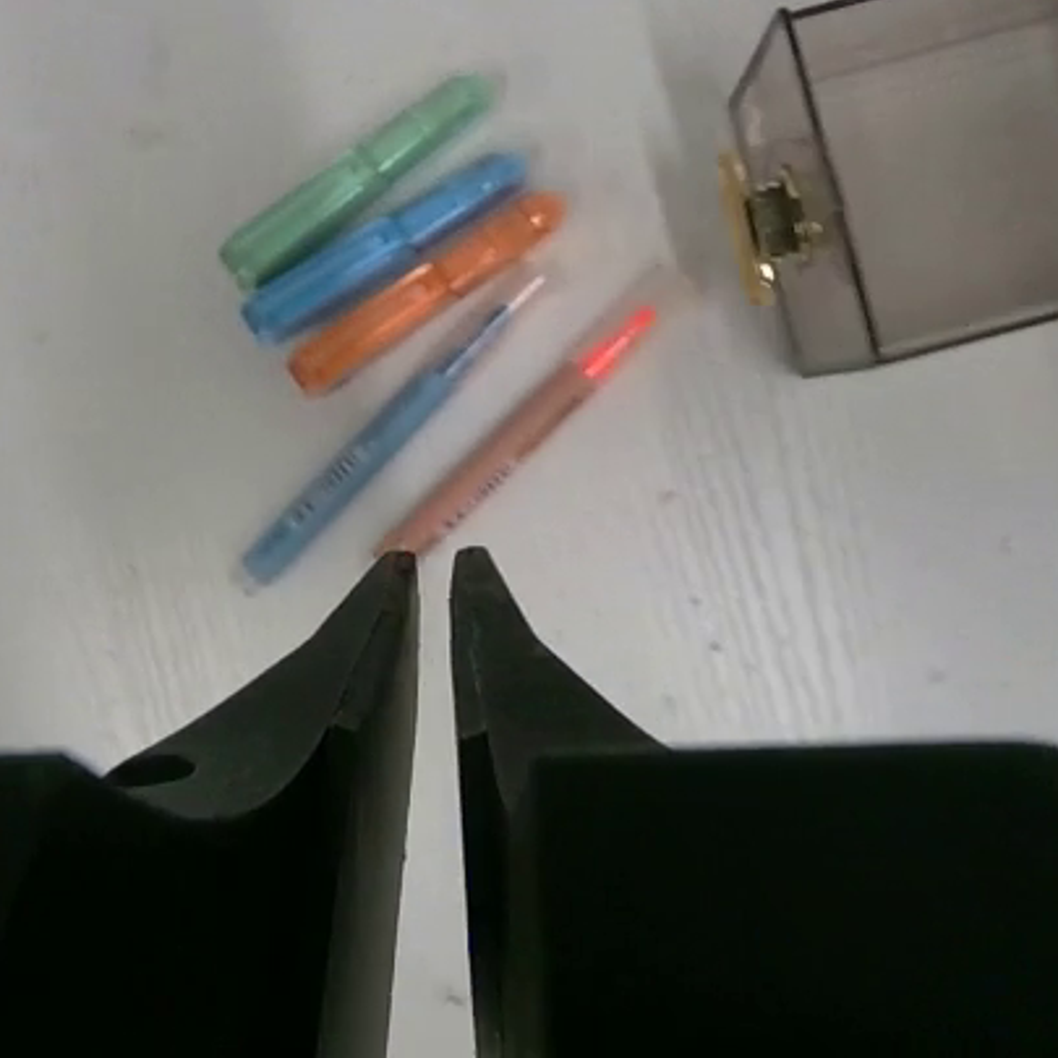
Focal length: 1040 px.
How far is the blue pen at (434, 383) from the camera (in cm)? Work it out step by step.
Actual span ≈ 11.6 cm
Endpoints: (249, 578), (536, 277)
Span in the image = √((536 - 249)² + (578 - 277)²) = 416 px
Depth = focal length × actual span / span in the image = 1040 × 11.6 / 416 = 29.0 cm
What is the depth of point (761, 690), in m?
0.29
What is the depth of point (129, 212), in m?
0.29
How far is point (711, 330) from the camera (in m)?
0.28
